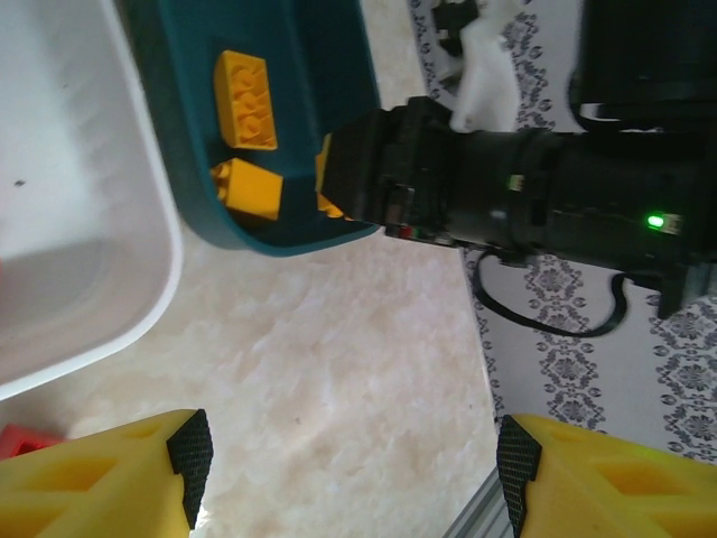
- fingertip-to-white tray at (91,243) distance: 0.22 meters
- fingertip-to-red lego distance: 0.17 meters
